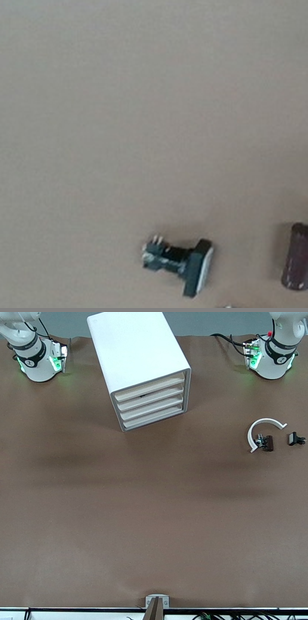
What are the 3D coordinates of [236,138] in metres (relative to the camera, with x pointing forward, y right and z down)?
(0.527, 0.076, -0.014)

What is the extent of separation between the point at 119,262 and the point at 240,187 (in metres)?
0.15

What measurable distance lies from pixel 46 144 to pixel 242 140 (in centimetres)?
18.1

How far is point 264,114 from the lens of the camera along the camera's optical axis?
1.689ft

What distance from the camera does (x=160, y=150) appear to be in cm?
54.3

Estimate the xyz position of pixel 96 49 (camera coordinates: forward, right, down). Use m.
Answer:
(0.525, -0.047, -0.090)

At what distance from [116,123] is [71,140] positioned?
4.5 centimetres

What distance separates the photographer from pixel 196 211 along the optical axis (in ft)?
1.82

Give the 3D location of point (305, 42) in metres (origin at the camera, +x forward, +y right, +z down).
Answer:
(0.489, 0.131, -0.097)

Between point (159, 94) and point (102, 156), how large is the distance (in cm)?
8.1

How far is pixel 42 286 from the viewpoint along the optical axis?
612mm

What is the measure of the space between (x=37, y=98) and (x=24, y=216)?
120 mm

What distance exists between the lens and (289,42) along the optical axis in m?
0.49

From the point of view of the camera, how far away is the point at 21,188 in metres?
0.58

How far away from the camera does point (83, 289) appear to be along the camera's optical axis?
1.982ft

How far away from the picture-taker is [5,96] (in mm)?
554

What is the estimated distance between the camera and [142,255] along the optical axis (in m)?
0.58

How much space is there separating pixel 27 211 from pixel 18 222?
0.055 ft
